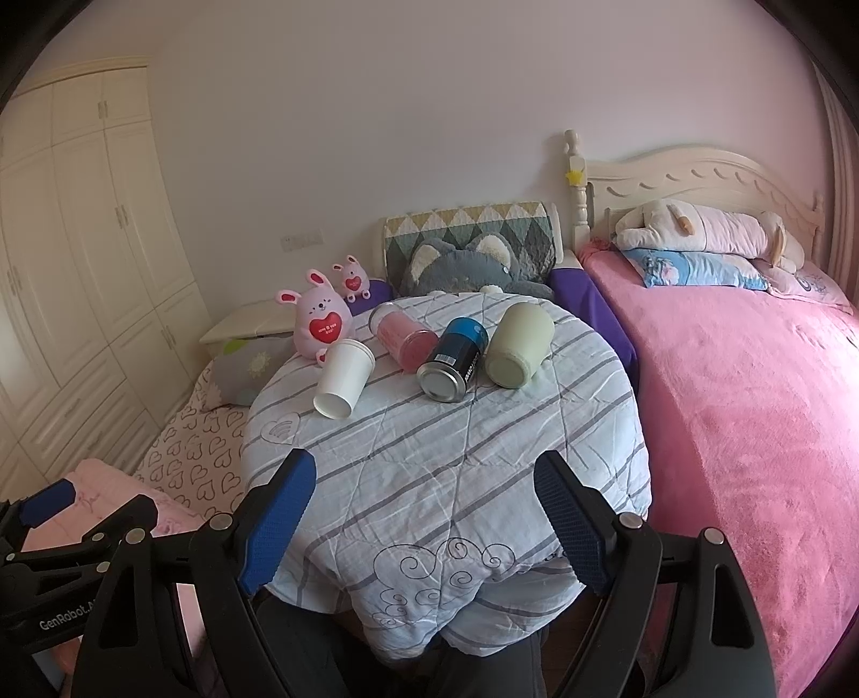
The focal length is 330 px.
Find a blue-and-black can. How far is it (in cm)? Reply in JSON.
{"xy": [449, 369], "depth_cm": 39.2}
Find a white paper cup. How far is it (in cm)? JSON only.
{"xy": [347, 369], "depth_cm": 42.9}
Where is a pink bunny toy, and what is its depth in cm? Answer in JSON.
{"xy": [323, 318], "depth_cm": 54.2}
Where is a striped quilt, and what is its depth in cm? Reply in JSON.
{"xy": [424, 529], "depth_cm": 27.8}
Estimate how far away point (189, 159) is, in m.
1.316
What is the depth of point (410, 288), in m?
1.219
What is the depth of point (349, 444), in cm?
38.7
